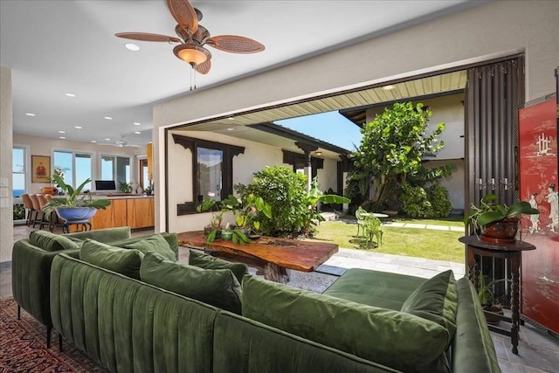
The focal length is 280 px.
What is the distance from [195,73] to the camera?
4.00 m

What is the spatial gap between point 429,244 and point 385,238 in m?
0.88

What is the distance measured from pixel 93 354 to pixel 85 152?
10.7 m

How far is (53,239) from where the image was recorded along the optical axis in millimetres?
2293

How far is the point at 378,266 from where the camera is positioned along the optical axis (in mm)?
4227

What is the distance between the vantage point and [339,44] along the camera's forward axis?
3168 millimetres

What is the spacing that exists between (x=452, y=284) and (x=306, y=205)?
176 inches

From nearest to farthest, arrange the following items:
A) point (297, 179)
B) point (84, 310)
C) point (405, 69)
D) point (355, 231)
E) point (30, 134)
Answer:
point (84, 310) < point (405, 69) < point (297, 179) < point (355, 231) < point (30, 134)

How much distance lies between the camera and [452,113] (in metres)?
8.89

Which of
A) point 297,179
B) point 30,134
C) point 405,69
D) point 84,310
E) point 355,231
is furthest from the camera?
point 30,134

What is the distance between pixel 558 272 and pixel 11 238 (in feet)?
20.1

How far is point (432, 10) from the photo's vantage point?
256 centimetres

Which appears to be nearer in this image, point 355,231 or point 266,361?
point 266,361

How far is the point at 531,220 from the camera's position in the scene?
2.33 m

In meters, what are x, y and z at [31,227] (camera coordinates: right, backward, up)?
(-6.78, -7.67, -1.12)

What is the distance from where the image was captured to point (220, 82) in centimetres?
433

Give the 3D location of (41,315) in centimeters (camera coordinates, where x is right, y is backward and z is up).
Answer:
(-175, -207, -95)

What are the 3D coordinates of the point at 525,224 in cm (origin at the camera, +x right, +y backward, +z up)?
(209, -239, -33)

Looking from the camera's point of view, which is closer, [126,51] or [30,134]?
[126,51]

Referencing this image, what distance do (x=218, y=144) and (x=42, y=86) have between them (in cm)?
344

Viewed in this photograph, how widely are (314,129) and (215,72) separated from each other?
4.91 metres

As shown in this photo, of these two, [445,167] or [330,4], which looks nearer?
[330,4]

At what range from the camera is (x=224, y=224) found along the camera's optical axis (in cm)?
734
